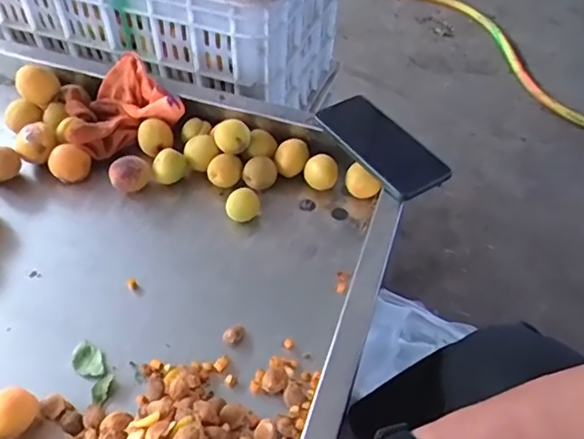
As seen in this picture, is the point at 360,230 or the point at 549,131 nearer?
the point at 360,230

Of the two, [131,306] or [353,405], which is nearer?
[131,306]

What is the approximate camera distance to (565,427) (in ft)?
1.074

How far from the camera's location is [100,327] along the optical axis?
535mm

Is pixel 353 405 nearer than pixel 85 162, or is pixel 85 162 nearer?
pixel 85 162

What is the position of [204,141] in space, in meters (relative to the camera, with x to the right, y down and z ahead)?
(-0.104, -0.092, 0.647)

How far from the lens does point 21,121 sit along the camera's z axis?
2.255 feet

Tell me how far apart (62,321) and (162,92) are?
0.309 metres

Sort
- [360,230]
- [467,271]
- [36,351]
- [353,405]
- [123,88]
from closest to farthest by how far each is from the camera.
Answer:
[36,351] → [360,230] → [123,88] → [353,405] → [467,271]

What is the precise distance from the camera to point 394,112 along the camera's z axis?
1.167m

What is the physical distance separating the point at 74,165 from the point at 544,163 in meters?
0.881

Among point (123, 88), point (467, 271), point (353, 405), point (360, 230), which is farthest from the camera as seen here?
point (467, 271)

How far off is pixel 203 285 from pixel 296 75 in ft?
1.356

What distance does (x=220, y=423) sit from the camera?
0.458 meters

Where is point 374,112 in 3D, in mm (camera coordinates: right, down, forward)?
(98, -128, 651)

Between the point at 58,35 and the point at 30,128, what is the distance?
24.9 cm

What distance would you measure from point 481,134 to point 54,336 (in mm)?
905

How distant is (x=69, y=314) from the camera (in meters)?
0.543

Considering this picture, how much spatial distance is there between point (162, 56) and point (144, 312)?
0.404m

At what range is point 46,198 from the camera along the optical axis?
67.5 cm

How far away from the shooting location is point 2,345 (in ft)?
1.715

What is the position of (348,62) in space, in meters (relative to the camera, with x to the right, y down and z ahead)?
(0.139, -0.386, 1.339)

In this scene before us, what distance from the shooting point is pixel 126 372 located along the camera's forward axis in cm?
50.3
